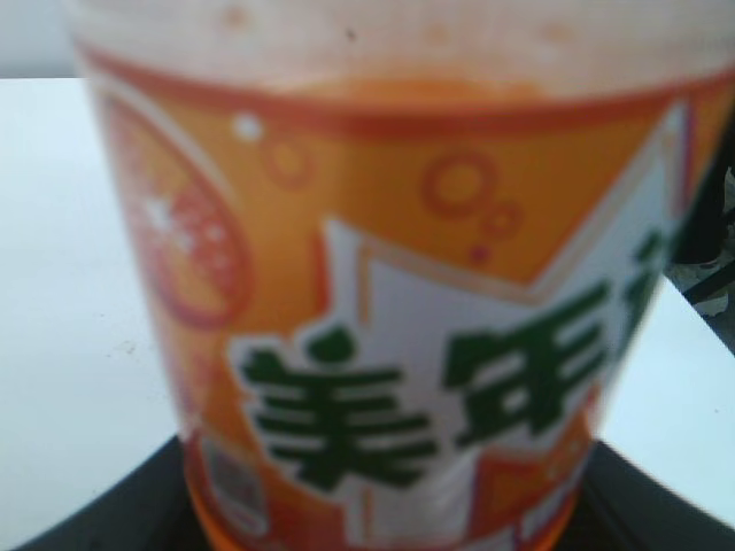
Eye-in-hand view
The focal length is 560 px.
Question: what is distance of the point at <134, 349> to the camera
(1) 6 inches (2) 9 inches
Answer: (2)

Question: Tell me how far into the scene the point at <30, 196> sits, measured from the camera.
(1) 12 inches (2) 6 inches
Answer: (1)

Question: The point at <39, 99> is how far from the camera?
(1) 15 inches (2) 29 inches
Answer: (1)

